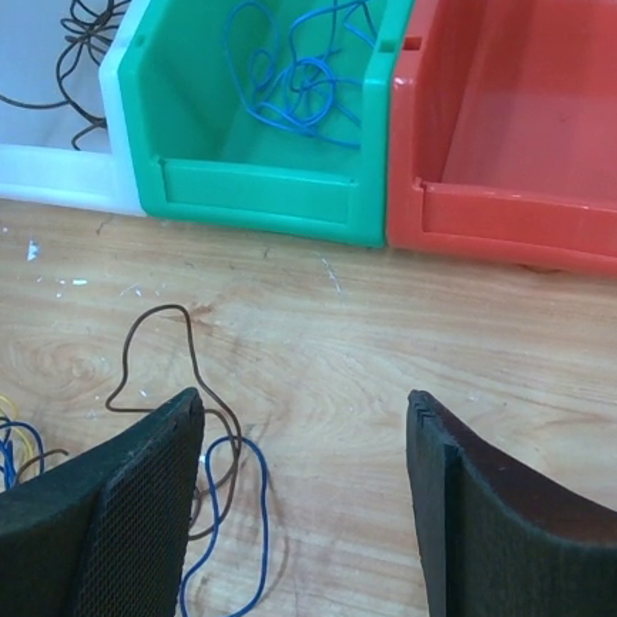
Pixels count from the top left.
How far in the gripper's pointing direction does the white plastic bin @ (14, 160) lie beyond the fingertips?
7.3 inches

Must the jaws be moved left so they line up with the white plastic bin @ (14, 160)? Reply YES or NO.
YES

